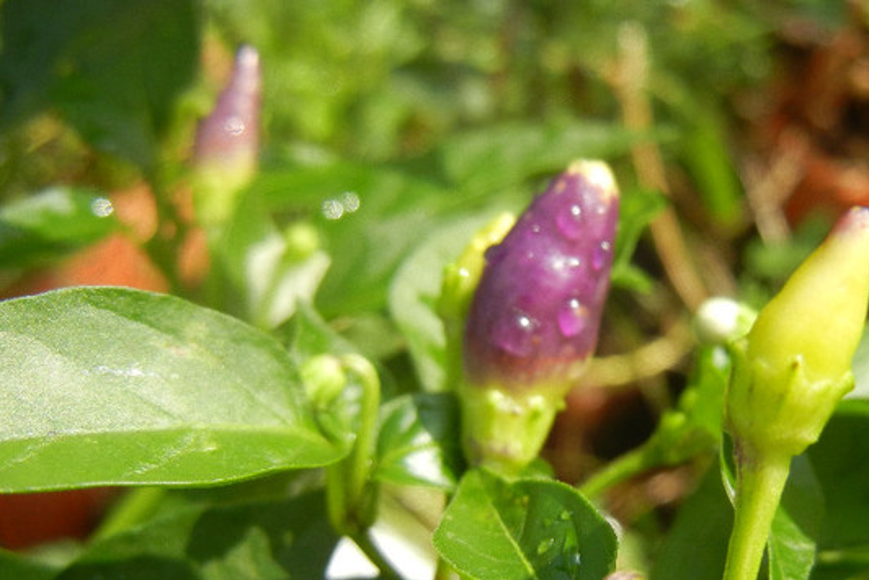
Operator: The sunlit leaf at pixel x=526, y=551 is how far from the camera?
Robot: 0.137 m
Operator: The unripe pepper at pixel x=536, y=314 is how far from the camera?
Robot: 0.144 m
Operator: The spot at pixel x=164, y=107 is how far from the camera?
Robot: 0.212 m
